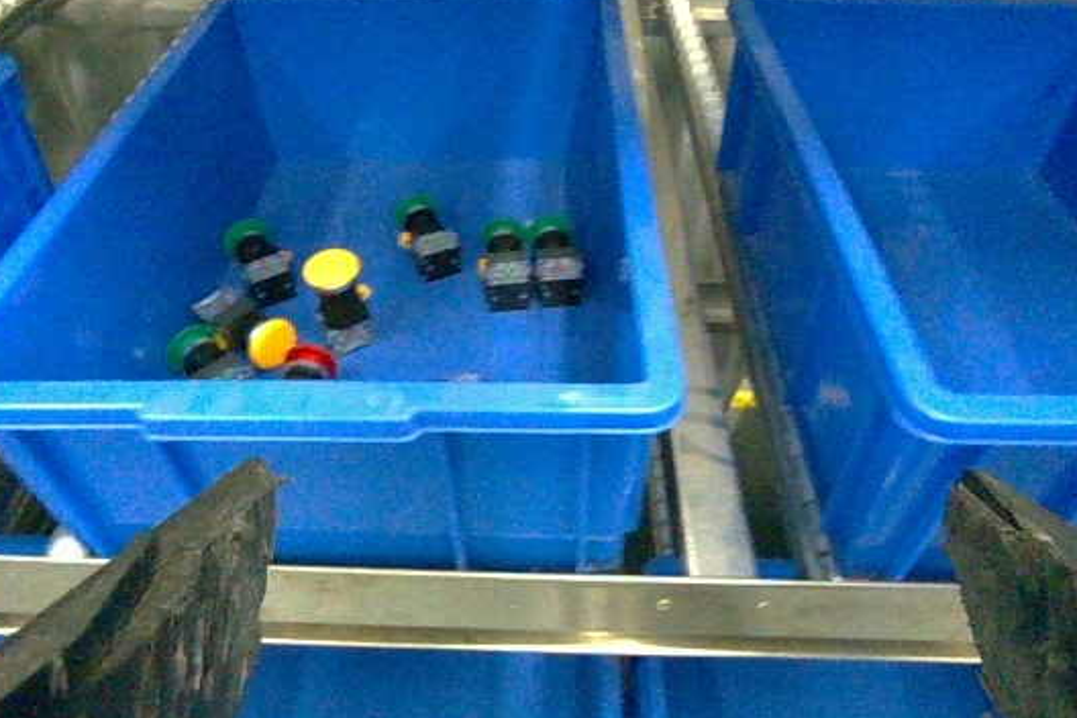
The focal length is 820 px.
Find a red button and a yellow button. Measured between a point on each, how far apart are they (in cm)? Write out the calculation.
Red button: pixel (306, 362), depth ≈ 56.6 cm
Yellow button: pixel (337, 274), depth ≈ 60.2 cm
Difference across the image ≈ 6.4 cm
Depth difference = 60.2 − 56.6 = 3.6 cm
Distance = √(difference across the image² + depth difference²) = √(6.4² + 3.6²) = 7.3 cm
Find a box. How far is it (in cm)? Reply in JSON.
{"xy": [935, 400], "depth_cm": 36.3}
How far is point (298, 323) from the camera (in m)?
0.642
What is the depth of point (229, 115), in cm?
71.5
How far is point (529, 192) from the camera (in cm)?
78.7
